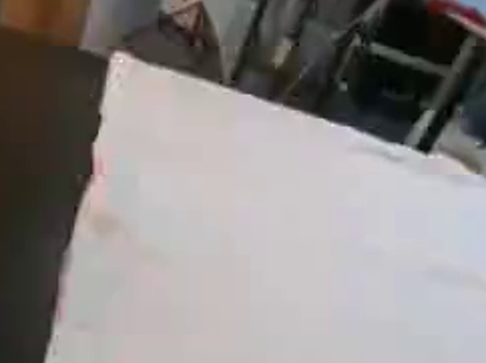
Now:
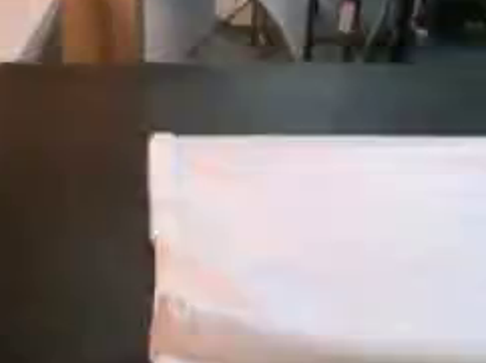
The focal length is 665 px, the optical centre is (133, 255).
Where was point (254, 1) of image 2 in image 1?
[199, 6]
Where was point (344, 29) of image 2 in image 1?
[276, 62]
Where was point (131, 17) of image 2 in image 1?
out of view
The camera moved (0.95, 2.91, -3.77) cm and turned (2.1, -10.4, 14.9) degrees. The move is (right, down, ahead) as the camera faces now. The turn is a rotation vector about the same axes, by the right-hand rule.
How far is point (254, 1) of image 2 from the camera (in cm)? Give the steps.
Same point in image 1: (199, 6)
Lens distortion: small
With the camera's turn undone = (199, 6) rotated by (-2.1, 10.4, -14.9) degrees = (256, 3)
Disparity in x = 256 - 254 = 2 px, too small to triangulate
Depth by eye ~ 369.0 cm
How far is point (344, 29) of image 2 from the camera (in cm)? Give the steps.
Same point in image 1: (276, 62)
Lens distortion: small
With the camera's turn undone = (276, 62) rotated by (-2.1, 10.4, -14.9) degrees = (350, 32)
Disparity in x = 350 - 344 = 6 px, too small to triangulate
Depth by eye ~ 247.0 cm
